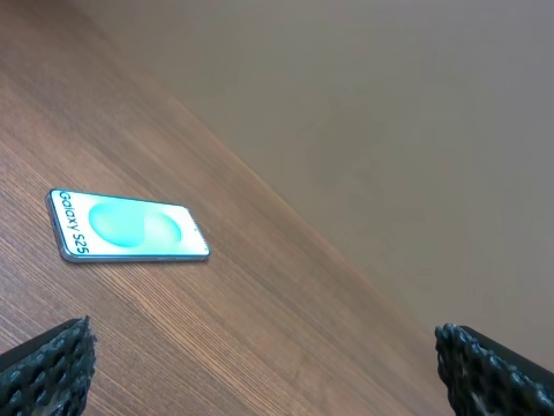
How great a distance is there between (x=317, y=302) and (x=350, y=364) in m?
0.08

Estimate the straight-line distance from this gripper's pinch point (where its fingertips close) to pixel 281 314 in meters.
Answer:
0.33

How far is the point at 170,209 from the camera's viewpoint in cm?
38.7

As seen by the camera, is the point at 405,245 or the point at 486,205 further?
the point at 405,245

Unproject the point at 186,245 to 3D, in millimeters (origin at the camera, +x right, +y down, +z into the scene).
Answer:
(-88, 36, 364)

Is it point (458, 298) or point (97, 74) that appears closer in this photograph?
point (97, 74)

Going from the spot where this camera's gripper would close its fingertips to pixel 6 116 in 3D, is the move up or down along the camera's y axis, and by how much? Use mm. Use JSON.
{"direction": "up", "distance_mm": 116}

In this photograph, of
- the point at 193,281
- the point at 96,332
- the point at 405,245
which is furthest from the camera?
the point at 405,245

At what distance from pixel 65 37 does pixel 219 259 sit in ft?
1.23

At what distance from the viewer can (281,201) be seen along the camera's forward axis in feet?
2.05

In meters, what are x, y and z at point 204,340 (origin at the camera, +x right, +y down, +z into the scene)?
(-0.060, 0.111, 0.312)

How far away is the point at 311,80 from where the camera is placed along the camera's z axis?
0.57 meters

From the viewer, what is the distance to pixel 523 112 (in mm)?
525

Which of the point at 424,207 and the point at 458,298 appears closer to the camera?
the point at 424,207

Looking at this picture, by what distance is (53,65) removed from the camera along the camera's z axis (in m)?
0.43

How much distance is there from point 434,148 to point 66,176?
1.605 feet

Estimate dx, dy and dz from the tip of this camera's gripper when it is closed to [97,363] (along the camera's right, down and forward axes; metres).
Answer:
(-0.114, 0.066, 0.143)

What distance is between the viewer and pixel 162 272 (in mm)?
331

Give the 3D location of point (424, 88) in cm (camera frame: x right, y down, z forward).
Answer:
(21.2, -17.2, 53.9)

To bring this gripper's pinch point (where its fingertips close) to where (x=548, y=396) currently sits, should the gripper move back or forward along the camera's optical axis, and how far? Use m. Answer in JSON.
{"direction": "back", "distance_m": 0.030}

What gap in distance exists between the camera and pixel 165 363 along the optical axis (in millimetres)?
272

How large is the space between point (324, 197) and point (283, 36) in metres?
0.26

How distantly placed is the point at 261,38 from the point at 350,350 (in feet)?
1.49

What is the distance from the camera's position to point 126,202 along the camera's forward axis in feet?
1.14

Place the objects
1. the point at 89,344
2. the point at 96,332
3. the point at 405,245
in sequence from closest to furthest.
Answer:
1. the point at 89,344
2. the point at 96,332
3. the point at 405,245

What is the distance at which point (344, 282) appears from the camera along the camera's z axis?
581mm

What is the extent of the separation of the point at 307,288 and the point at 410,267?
23.9 cm
